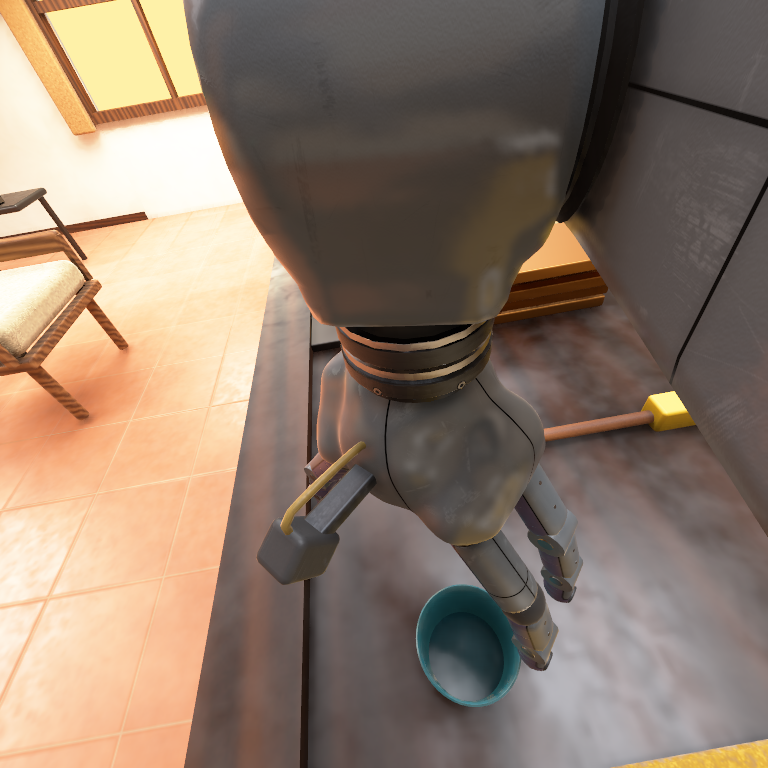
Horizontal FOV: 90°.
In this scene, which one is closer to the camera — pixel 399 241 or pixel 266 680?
pixel 399 241

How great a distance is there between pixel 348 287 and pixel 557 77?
61mm

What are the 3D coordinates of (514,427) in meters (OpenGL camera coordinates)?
(0.050, -0.017, -0.147)

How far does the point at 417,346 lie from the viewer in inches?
4.68

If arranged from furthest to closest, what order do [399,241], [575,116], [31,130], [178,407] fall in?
[31,130] > [178,407] > [399,241] > [575,116]

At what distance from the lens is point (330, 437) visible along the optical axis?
18.7 cm

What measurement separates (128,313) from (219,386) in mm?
1238

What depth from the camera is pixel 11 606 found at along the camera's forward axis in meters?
1.298

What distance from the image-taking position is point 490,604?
0.924 ft

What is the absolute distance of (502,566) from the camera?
0.174 m

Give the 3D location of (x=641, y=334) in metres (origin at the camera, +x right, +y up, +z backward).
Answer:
(0.043, 0.008, -0.064)

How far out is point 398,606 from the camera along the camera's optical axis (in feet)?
1.074

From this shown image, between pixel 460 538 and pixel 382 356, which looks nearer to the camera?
pixel 382 356

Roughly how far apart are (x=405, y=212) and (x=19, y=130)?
5.125m

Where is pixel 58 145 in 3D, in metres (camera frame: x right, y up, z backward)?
(-2.984, 2.187, -3.484)

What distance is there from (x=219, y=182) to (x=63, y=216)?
1.646 m

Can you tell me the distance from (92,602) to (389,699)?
4.851 feet

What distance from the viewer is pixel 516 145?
69 millimetres

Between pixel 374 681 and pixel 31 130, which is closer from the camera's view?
pixel 374 681

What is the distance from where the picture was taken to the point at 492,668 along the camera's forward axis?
0.283 m

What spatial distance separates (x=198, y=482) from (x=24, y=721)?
0.775m

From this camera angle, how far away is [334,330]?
0.597 meters

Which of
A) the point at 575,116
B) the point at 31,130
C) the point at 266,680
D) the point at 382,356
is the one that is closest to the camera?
the point at 575,116
